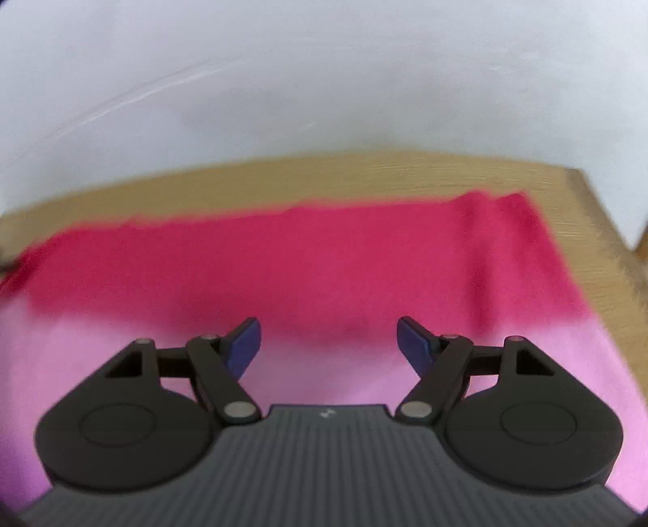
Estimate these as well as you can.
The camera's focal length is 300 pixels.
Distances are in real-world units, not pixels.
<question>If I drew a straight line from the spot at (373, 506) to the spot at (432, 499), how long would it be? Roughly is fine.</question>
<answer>Around 1 cm</answer>
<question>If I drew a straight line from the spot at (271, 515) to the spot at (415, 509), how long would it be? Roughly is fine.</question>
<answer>Around 2 cm</answer>
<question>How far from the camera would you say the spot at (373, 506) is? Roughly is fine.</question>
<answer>Around 4 cm</answer>
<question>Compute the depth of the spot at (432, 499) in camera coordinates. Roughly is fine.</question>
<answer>Around 4 cm</answer>
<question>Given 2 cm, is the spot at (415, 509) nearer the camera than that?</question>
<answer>No</answer>
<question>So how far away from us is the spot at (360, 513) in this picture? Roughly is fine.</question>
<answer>Around 4 cm</answer>
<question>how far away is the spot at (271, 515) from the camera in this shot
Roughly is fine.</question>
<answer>Around 4 cm</answer>
